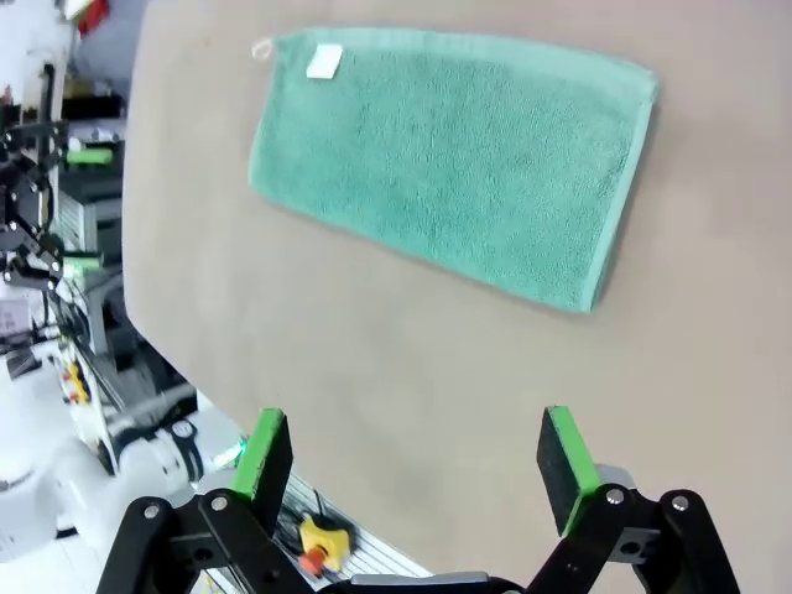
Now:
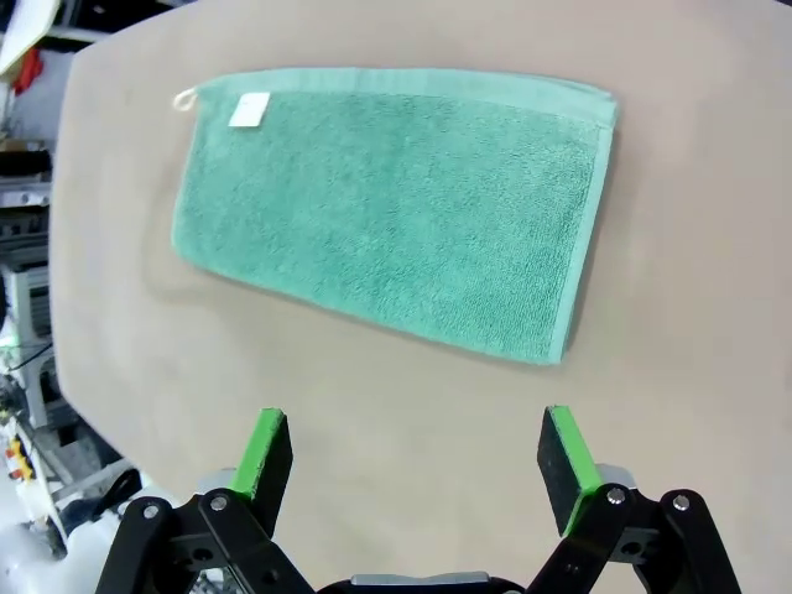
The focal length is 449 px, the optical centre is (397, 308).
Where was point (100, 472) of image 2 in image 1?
[155, 399]
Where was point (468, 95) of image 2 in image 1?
[525, 63]
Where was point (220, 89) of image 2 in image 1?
[297, 42]
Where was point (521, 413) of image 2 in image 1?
[553, 355]
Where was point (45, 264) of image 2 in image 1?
[116, 196]
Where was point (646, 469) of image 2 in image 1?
[660, 422]
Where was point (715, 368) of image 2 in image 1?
[731, 335]
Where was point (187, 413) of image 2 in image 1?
[250, 337]
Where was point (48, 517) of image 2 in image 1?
[100, 441]
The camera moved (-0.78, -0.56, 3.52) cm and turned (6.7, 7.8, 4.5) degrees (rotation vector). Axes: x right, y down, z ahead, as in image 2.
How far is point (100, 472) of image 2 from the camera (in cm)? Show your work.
Match in image 1: (155, 399)
Lens distortion: too large to triangulate
Depth by eye ≈ 161.2 cm
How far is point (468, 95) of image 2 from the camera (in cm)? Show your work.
Match in image 1: (525, 63)
Lens distortion: too large to triangulate
Depth by eye ≈ 26.2 cm
